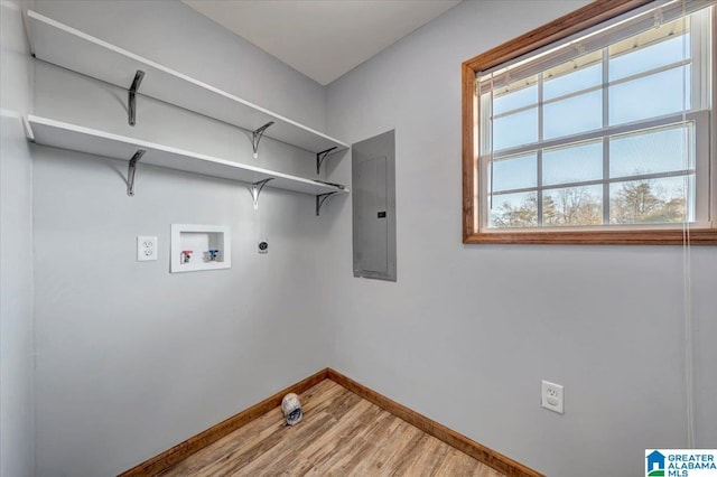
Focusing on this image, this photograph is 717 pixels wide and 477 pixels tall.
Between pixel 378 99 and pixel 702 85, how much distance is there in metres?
1.56

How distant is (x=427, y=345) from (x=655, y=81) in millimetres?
1635

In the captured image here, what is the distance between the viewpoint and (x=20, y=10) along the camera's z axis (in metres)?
0.94

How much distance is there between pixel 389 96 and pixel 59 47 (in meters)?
1.64

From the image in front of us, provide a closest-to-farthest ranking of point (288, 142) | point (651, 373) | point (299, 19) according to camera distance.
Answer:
point (651, 373) → point (299, 19) → point (288, 142)

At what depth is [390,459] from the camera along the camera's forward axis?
1485 mm

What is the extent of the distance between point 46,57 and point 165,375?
1.55 m

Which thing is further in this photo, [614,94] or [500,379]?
[500,379]

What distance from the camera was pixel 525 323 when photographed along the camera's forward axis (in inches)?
52.2

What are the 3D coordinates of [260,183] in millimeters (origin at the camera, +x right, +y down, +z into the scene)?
(-667, -378, 1826)

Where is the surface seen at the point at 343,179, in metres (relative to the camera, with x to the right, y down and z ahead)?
(-0.12, -0.48, 2.21)

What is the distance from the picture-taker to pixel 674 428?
100 centimetres

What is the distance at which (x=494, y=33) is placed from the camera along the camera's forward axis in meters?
1.42

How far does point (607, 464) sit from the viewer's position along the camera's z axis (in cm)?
112

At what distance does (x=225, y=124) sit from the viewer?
1.72 m

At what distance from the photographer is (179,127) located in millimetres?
1519

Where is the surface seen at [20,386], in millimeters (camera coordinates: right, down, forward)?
(-1148, 504, 911)

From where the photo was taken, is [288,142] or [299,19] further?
[288,142]

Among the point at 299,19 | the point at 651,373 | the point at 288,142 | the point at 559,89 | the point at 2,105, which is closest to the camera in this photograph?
the point at 2,105

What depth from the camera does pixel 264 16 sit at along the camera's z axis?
1.62 meters

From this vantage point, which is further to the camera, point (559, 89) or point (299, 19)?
point (299, 19)

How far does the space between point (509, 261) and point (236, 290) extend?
5.37 feet

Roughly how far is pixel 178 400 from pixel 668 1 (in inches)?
113
